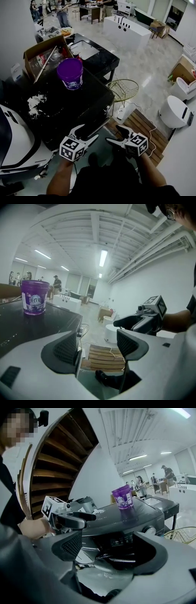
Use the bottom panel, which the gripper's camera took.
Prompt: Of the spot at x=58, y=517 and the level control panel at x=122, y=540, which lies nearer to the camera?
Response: The spot at x=58, y=517

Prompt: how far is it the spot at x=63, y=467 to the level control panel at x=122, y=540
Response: About 1.575 meters

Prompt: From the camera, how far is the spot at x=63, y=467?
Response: About 1.066 meters

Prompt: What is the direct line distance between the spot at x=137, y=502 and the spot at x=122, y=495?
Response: About 0.164 meters

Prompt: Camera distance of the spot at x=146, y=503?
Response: About 0.322 meters

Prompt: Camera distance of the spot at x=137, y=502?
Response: About 0.416 meters

